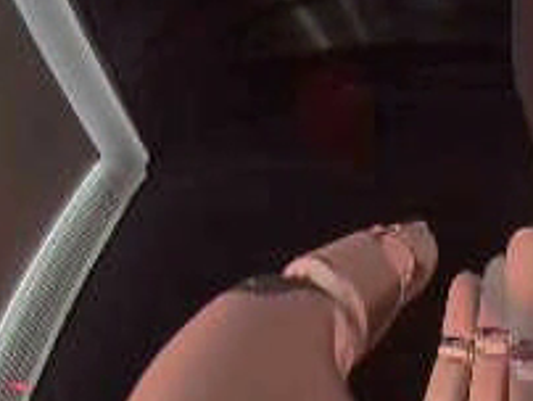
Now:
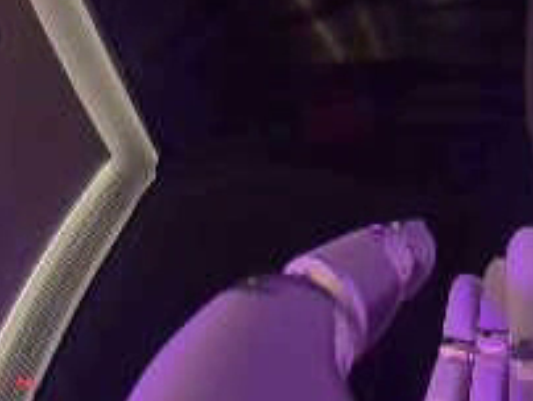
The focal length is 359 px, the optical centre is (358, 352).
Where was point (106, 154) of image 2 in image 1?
[96, 154]
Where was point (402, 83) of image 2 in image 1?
[390, 67]
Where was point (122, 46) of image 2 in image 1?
[109, 47]
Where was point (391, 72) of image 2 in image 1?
[379, 57]
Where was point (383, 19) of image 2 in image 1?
[369, 4]
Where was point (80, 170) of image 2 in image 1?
[70, 171]
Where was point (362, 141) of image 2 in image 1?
[352, 126]
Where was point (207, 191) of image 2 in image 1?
[198, 186]
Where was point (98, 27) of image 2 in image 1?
[85, 29]
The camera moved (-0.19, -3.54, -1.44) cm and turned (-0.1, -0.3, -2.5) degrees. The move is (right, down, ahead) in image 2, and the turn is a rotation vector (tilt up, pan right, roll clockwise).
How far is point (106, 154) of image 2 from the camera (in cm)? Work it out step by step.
In image 1: (96, 154)
Lens distortion: too large to triangulate
Estimated depth ≈ 107.8 cm
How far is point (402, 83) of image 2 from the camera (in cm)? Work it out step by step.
In image 1: (390, 67)
Lens distortion: too large to triangulate
Estimated depth ≈ 101.4 cm
